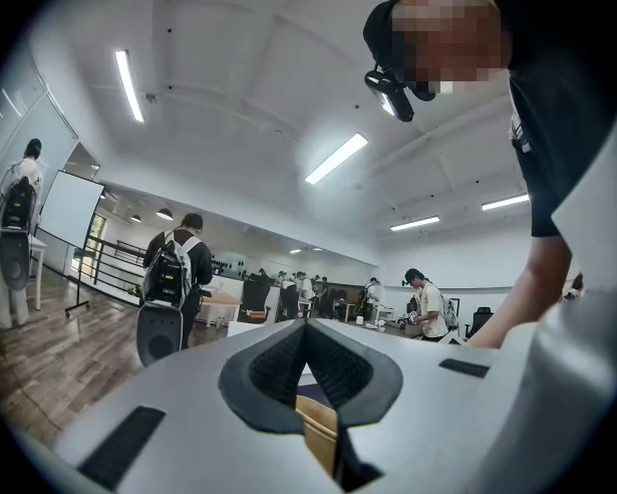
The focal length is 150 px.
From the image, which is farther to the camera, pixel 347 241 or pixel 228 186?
pixel 347 241

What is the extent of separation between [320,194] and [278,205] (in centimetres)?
122.1

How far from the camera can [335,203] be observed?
4.265 m

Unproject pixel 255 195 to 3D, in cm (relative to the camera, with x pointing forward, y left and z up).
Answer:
(328.5, 122.4, 119.5)

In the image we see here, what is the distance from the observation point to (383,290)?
5322 mm

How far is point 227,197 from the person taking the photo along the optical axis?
2946 mm

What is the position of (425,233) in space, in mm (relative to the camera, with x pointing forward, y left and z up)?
(4152, -3746, 426)

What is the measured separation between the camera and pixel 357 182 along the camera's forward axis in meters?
3.340

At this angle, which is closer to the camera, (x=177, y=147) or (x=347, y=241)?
(x=177, y=147)

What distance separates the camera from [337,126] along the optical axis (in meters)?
2.177

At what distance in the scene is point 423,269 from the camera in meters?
4.192

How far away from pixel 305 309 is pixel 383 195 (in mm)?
3446

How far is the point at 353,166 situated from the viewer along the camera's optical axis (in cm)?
293.3

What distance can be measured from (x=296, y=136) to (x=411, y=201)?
10.480ft

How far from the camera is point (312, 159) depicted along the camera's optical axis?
117.58 inches

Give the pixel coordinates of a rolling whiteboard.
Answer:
[69,209]

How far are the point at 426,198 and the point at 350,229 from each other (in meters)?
2.395
